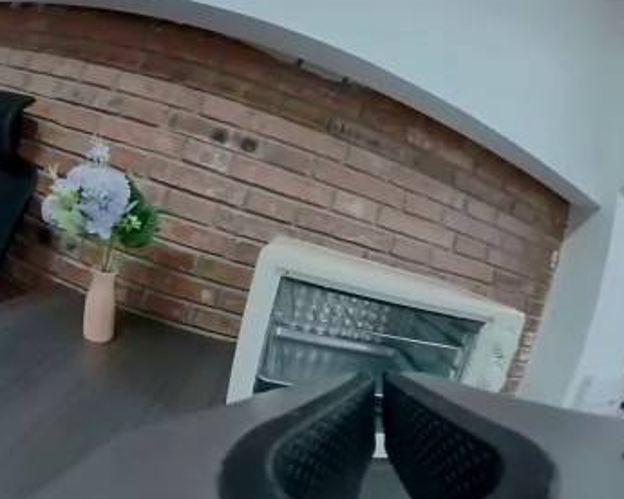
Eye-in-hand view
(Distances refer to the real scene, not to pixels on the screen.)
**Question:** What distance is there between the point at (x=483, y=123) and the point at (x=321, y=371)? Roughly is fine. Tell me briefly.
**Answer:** About 69 cm apart.

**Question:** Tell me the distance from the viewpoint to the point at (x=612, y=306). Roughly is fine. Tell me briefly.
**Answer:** Depth: 56 cm.

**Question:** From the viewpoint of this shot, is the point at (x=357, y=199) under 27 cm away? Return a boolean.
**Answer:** False

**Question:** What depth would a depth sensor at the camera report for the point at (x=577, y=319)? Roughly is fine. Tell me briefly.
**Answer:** Somewhere near 61 cm.

